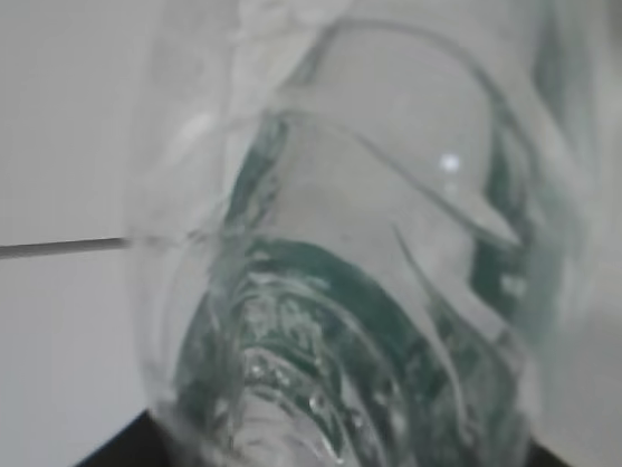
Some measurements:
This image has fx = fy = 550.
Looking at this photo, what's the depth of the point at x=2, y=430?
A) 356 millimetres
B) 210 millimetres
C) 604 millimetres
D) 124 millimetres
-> A) 356 millimetres
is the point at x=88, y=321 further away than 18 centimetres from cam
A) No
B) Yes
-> B) Yes
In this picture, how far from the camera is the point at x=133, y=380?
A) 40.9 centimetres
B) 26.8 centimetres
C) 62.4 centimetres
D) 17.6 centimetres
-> A) 40.9 centimetres
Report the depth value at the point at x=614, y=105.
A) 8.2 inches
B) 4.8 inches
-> A) 8.2 inches
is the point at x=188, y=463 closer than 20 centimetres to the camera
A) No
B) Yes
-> B) Yes
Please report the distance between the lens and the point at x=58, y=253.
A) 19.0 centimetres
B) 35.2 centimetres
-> B) 35.2 centimetres
